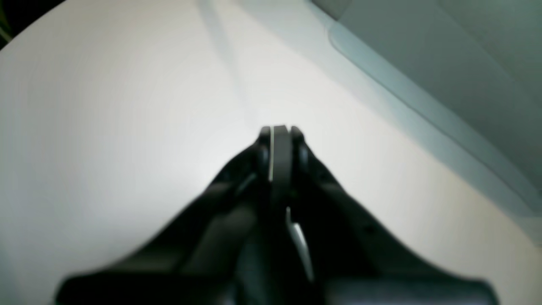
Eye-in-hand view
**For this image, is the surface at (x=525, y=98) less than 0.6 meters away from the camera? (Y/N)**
Y

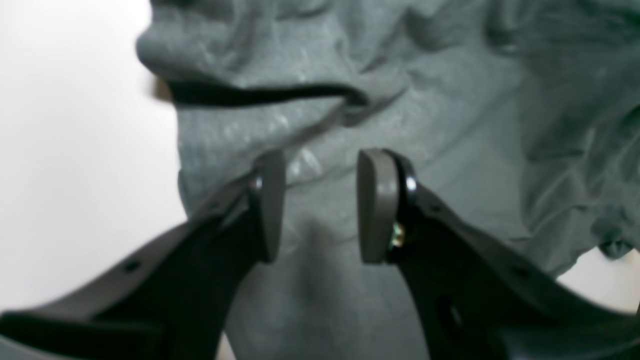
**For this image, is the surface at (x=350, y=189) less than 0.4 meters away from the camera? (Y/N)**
Y

